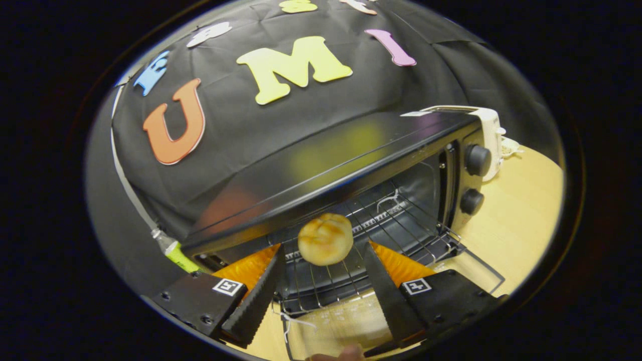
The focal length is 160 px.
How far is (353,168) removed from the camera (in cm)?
9.3

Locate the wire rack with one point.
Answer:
(381, 225)

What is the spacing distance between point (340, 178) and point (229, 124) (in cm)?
46.3

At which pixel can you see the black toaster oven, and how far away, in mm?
(351, 165), 99 mm

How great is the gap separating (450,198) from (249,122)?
1.624 feet

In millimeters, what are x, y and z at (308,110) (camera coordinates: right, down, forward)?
(-50, -257, 425)

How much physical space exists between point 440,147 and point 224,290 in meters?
0.170

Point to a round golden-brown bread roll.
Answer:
(325, 238)

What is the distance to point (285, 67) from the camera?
37.9 centimetres

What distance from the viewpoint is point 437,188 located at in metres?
0.162

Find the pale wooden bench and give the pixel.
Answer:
(521, 220)

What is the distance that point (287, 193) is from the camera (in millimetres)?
99

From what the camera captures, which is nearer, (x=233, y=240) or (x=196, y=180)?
(x=233, y=240)

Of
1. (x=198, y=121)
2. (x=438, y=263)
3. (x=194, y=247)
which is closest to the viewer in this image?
(x=194, y=247)

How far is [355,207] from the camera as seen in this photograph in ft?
0.991

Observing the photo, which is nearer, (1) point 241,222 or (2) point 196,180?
(1) point 241,222

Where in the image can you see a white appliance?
(488,135)

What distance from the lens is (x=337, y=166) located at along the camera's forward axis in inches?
4.24

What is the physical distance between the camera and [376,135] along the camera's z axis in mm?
147

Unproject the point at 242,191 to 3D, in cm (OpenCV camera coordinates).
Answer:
(-8.1, 0.5, 14.6)

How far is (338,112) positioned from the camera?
0.442 m

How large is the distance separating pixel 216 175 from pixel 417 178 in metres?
0.498
